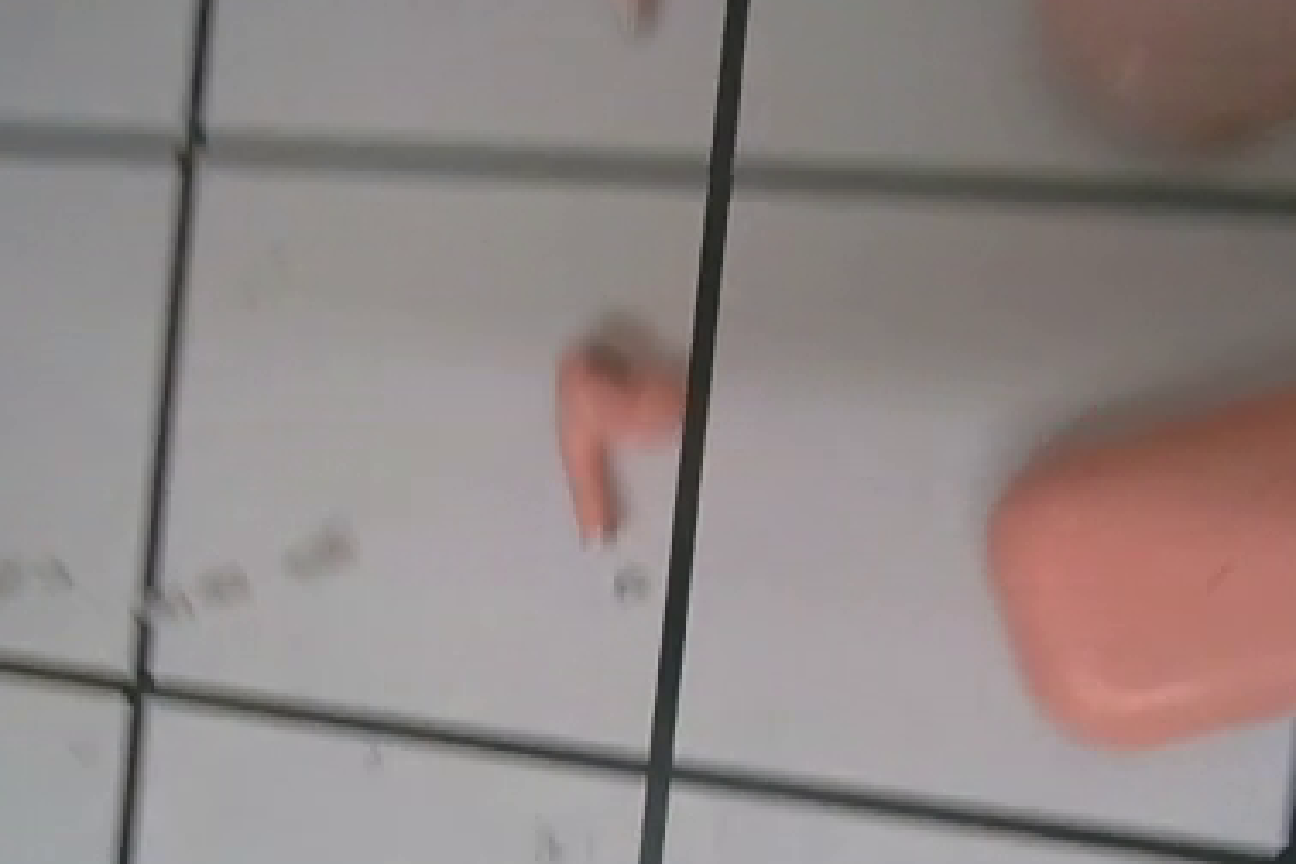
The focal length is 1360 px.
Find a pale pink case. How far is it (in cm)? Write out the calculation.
Pixel: (1218, 570)
Endpoints: (1180, 427), (1256, 719)
Size in the image = sqrt((1256 - 1180)^2 + (719 - 427)^2) = 302 px
True size ≈ 4.3 cm
Depth = focal length * true size / size in the image = 1360 * 4.3 / 302 = 19.4 cm
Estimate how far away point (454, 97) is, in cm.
23.6
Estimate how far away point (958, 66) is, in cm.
21.6
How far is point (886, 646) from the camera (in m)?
0.219
